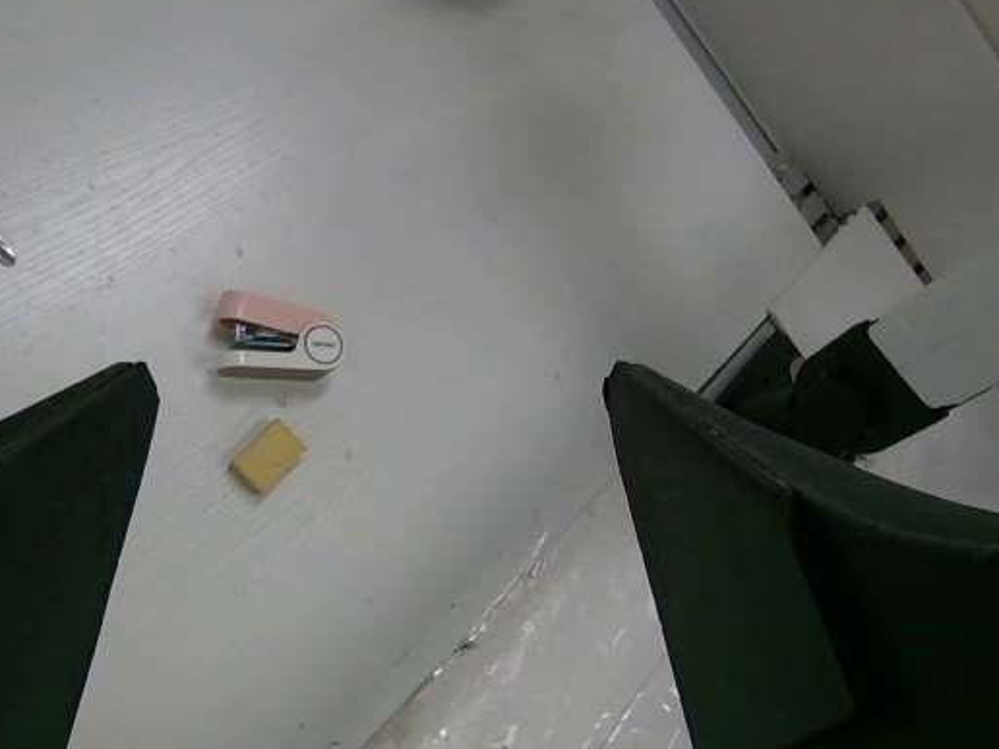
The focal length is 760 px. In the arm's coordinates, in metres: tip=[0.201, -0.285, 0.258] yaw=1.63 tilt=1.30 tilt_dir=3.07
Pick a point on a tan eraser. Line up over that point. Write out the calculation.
Tan eraser: at (273, 453)
Going straight down, the gripper lands at: (180, 507)
Error right in the picture ≈ 0.041 m
Error up in the picture ≈ 0.027 m
Picture right, in the arm's axes = (cos(yaw), sin(yaw)) = (cos(1.63), sin(1.63)) = (-0.059, 0.998)
Picture up, in the arm's axes = (-sin(yaw), cos(yaw)) = (-0.998, -0.059)
Move = error right * picture right + error up * picture up = 0.041 * (-0.059, 0.998) + 0.027 * (-0.998, -0.059) = (-0.029, 0.039) m
Goal = tip + move = (0.201, -0.285) + (-0.029, 0.039) = (0.172, -0.246) m
Distance to move = sqrt((-0.029)^2 + 0.039^2) = 0.049 m
Lined up to begin with (within 0.02 m)? 0.049 >= 0.02, so no
